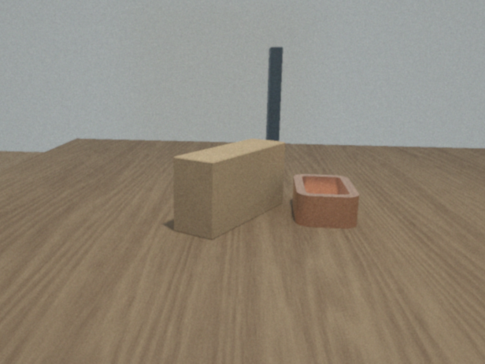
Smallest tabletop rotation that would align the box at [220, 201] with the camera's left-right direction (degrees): 59
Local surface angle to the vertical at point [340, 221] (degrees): 0
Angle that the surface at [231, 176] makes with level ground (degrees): 90
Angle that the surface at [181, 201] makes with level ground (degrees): 90
